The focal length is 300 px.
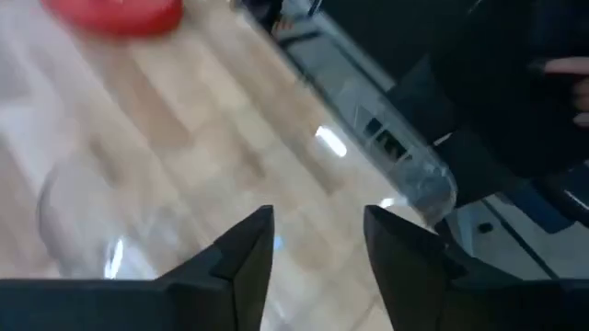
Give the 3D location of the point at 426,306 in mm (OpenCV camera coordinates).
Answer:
(29, 31, 67)

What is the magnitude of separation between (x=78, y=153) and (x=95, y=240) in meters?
0.080

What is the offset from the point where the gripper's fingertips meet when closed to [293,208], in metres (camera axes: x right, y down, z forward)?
(-0.014, 0.023, 0.202)

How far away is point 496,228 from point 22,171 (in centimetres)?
163.0

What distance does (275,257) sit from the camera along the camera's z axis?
27.7 centimetres

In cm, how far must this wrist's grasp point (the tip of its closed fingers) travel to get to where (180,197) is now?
19.7

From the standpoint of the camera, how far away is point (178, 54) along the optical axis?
353 millimetres

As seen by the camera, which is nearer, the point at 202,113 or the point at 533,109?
the point at 202,113

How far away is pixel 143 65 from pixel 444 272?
0.356 metres

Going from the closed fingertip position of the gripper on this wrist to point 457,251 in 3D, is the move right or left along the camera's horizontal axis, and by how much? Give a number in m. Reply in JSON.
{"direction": "right", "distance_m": 0.029}

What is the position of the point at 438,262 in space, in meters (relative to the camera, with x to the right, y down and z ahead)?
(0.031, 0.021, 0.065)

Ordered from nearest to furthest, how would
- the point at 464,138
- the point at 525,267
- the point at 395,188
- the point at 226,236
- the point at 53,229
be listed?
the point at 226,236 → the point at 53,229 → the point at 395,188 → the point at 464,138 → the point at 525,267

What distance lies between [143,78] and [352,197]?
26.7 cm

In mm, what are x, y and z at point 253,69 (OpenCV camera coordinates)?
(-57, -131, 394)

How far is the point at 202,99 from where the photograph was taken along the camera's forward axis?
1.097 feet

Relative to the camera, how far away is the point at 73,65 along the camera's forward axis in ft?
0.955

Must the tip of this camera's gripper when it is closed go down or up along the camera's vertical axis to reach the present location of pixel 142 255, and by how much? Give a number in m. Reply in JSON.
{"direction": "down", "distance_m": 0.050}

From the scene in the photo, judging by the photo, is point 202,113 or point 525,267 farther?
point 525,267

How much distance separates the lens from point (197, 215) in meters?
0.267

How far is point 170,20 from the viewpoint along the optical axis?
35.1 centimetres

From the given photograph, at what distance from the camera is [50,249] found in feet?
0.694

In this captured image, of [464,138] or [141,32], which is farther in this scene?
[464,138]

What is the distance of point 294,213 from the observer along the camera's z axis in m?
0.310

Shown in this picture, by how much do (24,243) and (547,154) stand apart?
24.53 inches

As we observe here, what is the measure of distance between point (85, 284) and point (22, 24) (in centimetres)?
38.8

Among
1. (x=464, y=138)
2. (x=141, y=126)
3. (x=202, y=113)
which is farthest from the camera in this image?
(x=464, y=138)

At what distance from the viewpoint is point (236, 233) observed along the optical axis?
0.079 meters
